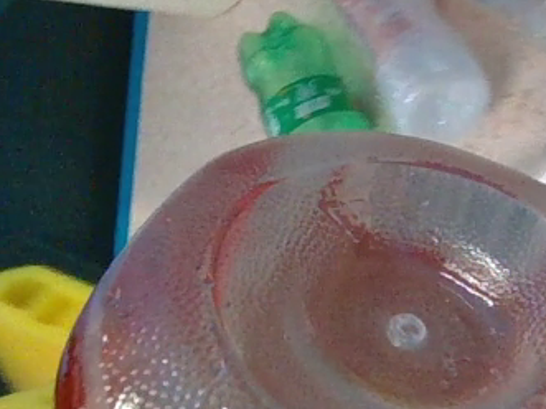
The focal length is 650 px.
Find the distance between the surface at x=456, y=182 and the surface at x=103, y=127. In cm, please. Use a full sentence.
In the real scene, the surface at x=456, y=182 and the surface at x=103, y=127 are separated by 75.6 centimetres, point to point.
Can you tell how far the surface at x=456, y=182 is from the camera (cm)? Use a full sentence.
The range from the camera to the surface at x=456, y=182 is 7.9 centimetres.
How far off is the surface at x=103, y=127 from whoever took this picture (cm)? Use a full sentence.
From where the picture was taken, the surface at x=103, y=127 is about 79.6 centimetres away.
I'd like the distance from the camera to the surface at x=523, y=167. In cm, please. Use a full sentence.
From where the picture was taken, the surface at x=523, y=167 is about 31.4 centimetres away.
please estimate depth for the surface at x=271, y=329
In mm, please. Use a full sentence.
Relative to the camera, the surface at x=271, y=329 sits at a depth of 66 millimetres.
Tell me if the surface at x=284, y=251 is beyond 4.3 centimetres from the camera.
yes
